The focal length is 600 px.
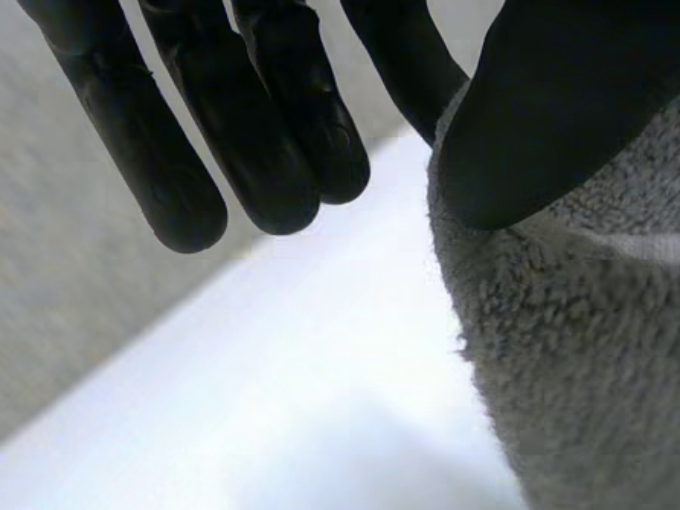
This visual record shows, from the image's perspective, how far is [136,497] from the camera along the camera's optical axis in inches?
15.61

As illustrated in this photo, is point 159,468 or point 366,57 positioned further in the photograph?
point 366,57

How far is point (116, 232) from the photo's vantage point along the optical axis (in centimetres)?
64.5

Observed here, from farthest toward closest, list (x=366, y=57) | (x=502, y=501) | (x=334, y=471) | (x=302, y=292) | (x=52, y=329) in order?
1. (x=366, y=57)
2. (x=52, y=329)
3. (x=302, y=292)
4. (x=334, y=471)
5. (x=502, y=501)

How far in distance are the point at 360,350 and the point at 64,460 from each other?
289 mm

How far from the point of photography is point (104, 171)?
2.063ft

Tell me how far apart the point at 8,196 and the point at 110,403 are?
23.2cm

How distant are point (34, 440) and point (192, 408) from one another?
0.792 ft

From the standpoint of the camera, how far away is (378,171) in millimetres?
680

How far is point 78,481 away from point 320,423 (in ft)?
0.741

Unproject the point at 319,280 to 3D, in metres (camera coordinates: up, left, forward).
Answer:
(-0.022, 0.018, 0.521)

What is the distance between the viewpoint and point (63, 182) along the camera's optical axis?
61.4 centimetres

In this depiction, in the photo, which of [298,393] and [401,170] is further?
[401,170]

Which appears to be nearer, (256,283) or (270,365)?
(270,365)

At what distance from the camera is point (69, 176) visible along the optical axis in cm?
61.6

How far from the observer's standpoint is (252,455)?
0.363 m

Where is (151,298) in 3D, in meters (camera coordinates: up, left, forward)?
(-0.048, 0.210, 0.673)

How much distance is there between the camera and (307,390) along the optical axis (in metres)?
0.391

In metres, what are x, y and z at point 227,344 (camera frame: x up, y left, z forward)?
(-0.076, 0.096, 0.516)

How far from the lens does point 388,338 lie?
38.9 cm

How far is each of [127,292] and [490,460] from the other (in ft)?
1.623

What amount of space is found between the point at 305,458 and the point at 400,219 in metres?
0.259

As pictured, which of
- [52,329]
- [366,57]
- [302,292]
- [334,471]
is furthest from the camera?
[366,57]
